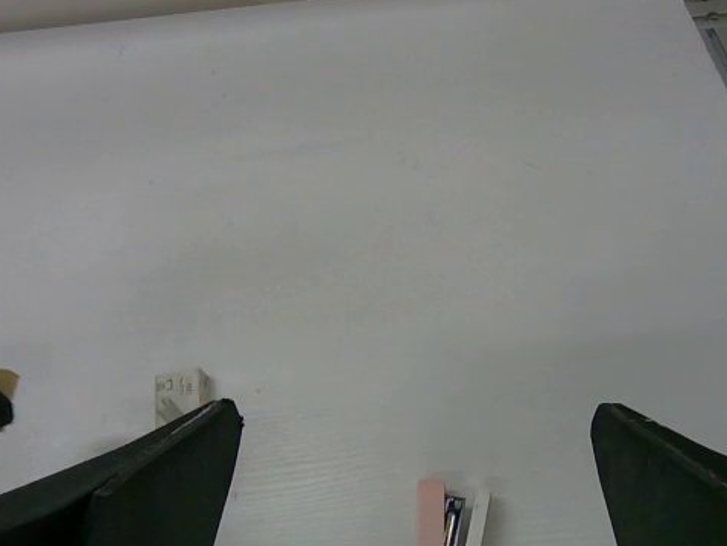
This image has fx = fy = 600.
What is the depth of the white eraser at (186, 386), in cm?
36.6
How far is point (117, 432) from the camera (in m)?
0.381
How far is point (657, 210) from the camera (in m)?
0.437
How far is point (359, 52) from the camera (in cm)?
53.7
